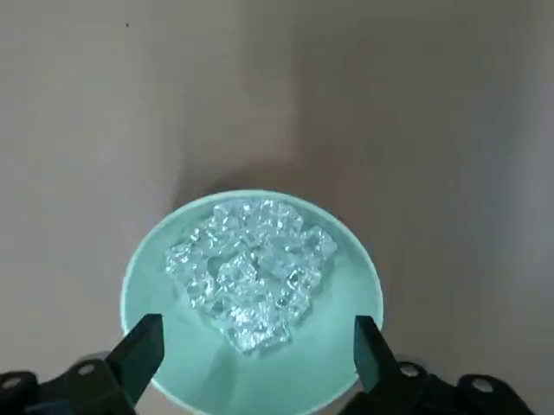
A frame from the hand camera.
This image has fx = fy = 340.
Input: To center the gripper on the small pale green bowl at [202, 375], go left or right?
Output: Left.
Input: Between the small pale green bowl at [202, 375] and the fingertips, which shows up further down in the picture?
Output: The small pale green bowl at [202, 375] is further down in the picture.
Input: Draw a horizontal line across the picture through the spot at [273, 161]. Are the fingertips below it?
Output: Yes.
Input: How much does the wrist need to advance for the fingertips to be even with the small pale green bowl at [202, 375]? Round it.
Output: Around 4 cm forward.
